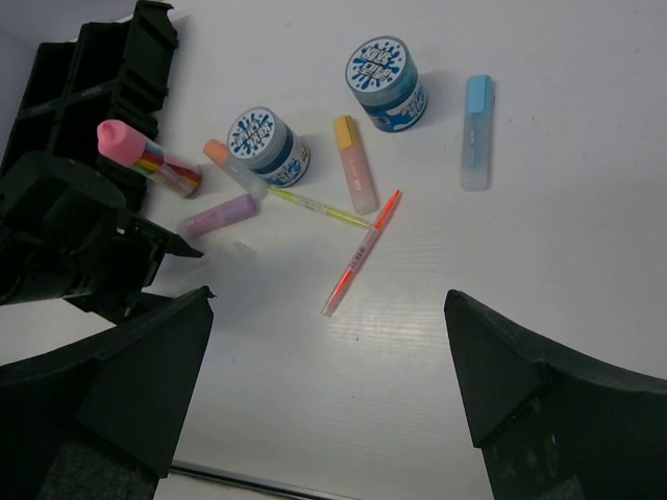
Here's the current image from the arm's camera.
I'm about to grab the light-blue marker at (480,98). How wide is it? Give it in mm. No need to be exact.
24 mm

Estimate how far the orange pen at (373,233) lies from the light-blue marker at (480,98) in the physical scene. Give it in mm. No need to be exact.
163 mm

